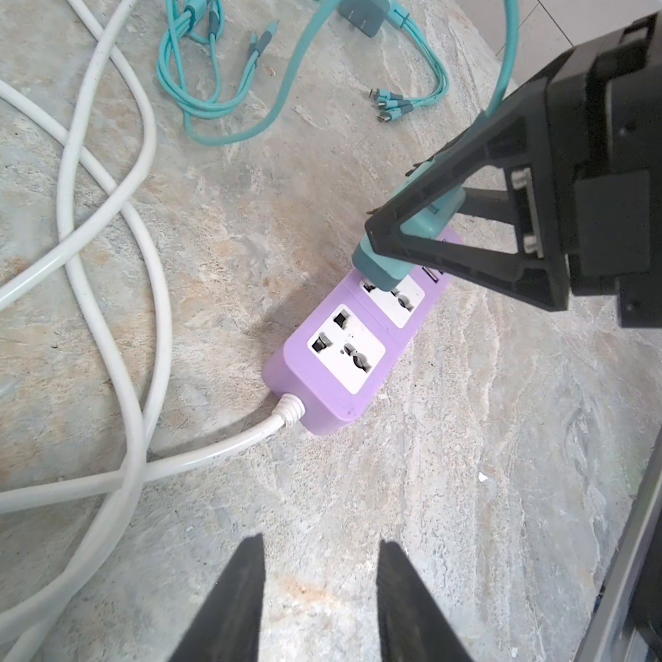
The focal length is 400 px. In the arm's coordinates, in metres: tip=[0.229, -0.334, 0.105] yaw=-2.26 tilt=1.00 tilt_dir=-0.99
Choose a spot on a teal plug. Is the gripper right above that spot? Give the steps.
Teal plug: pixel (386, 262)
Going straight down, the gripper lands at: (221, 554)
Error right in the image ≈ 0.050 m
Error up in the image ≈ 0.112 m
Image right, in the arm's axes = (cos(yaw), sin(yaw)) = (cos(-2.26), sin(-2.26)) = (-0.636, -0.772)
Image up, in the arm's axes = (-sin(yaw), cos(yaw)) = (0.772, -0.636)
Move = error right · image right + error up · image up = 0.050 · (-0.636, -0.772) + 0.112 · (0.772, -0.636) = (0.055, -0.110) m
Target = tip + move = (0.229, -0.334) + (0.055, -0.110) = (0.284, -0.444) m
Distance to move = √(0.055² + (-0.110)²) = 0.123 m
Lined up (within 0.02 m)? 0.123 ≥ 0.02, so no
